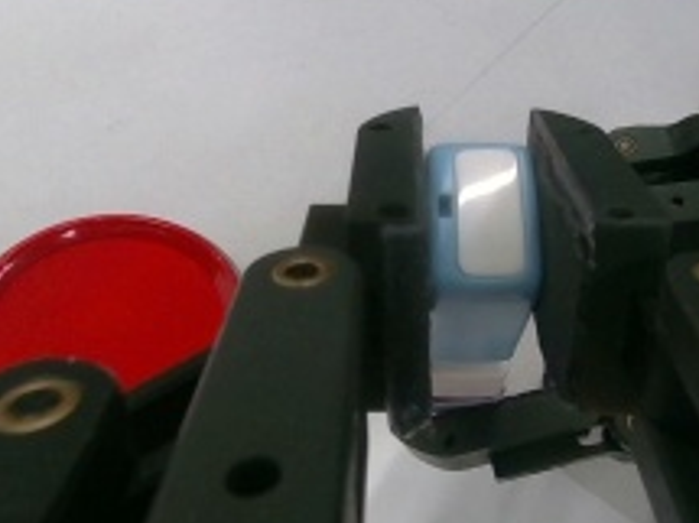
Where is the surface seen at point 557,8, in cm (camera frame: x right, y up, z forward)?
(11.1, 13.6, 36.3)

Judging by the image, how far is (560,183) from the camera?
0.301 feet

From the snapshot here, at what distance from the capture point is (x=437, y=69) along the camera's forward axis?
0.315 meters

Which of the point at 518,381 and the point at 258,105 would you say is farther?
the point at 258,105

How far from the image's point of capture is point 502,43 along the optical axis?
335mm

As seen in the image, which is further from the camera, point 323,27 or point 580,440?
point 323,27

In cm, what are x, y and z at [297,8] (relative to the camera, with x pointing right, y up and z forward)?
(-2.4, 11.8, 33.0)

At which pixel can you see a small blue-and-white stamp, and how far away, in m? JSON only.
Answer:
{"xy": [479, 238], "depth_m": 0.100}

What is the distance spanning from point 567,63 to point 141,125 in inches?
7.82

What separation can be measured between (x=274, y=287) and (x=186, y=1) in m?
0.277

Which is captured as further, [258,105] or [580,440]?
[258,105]

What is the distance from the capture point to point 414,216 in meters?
0.086

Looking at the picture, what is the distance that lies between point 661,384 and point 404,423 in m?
0.034

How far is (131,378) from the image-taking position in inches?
7.70

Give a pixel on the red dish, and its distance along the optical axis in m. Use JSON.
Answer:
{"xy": [95, 290], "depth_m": 0.211}

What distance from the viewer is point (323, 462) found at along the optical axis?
0.055 meters

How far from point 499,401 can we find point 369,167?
6.5 cm

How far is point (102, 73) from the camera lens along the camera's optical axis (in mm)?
285

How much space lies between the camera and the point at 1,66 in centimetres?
28.0
